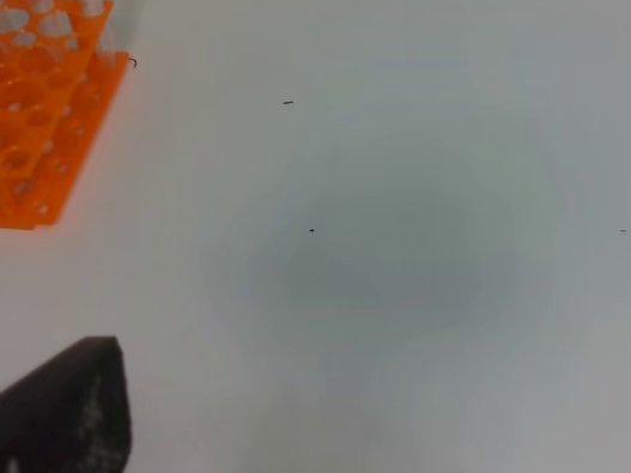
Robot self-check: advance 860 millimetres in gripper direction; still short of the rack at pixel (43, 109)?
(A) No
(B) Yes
(A) No
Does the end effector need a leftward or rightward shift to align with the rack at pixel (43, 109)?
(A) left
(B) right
(A) left
